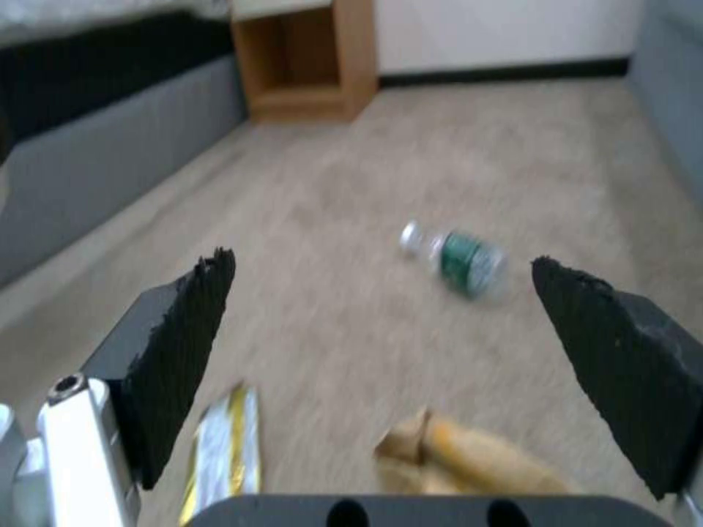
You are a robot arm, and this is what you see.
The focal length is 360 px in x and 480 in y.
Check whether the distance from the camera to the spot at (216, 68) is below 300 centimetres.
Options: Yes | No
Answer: Yes
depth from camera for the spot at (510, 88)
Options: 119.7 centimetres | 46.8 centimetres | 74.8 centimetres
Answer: 119.7 centimetres
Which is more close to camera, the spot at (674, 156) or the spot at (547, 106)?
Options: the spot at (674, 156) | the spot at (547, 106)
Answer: the spot at (674, 156)
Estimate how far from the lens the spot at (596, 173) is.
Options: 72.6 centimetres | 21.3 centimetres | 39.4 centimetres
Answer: 72.6 centimetres
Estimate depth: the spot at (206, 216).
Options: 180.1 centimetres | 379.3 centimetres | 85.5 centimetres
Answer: 85.5 centimetres
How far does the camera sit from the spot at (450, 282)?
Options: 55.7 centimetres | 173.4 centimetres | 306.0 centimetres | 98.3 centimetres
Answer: 55.7 centimetres
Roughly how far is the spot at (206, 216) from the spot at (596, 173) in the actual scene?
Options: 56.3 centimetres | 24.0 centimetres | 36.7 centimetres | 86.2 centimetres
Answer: 86.2 centimetres
